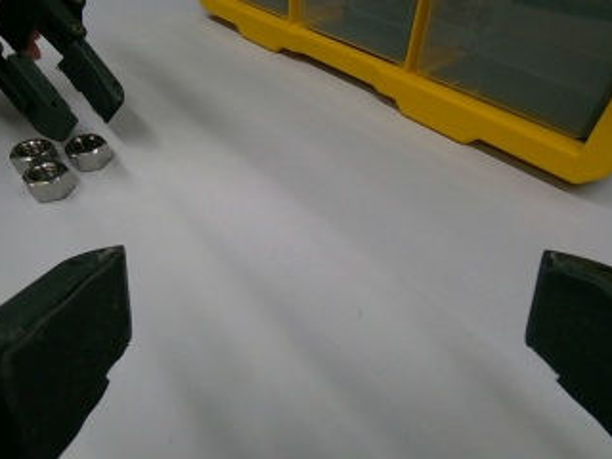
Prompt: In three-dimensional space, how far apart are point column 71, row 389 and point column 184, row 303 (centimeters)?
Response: 11.1 centimeters

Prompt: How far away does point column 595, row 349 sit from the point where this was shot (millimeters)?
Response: 76 millimeters

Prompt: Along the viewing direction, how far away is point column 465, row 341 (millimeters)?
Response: 165 millimeters

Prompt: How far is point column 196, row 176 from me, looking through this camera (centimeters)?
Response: 23.4 centimeters

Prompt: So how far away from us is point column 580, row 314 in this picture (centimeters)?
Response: 7.8 centimeters

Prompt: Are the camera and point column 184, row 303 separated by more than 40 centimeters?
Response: No

